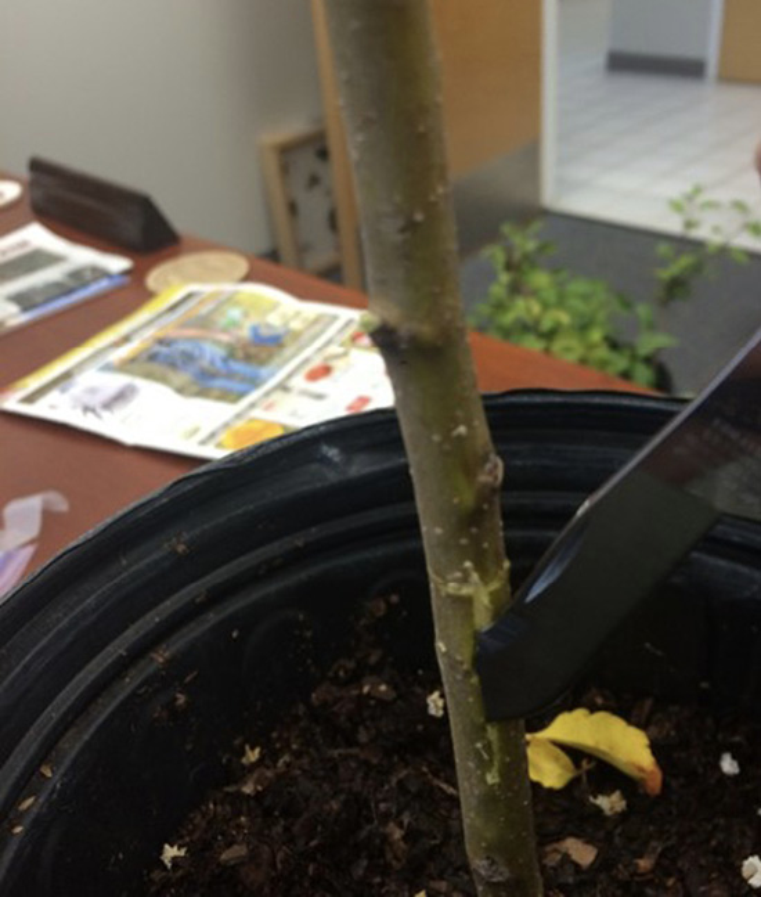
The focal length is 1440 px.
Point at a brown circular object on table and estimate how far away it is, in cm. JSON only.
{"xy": [198, 270], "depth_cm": 148.4}
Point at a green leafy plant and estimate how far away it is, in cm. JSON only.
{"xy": [565, 310], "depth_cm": 177.1}
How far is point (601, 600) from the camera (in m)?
0.735
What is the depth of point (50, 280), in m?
1.489
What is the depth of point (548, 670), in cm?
74.4
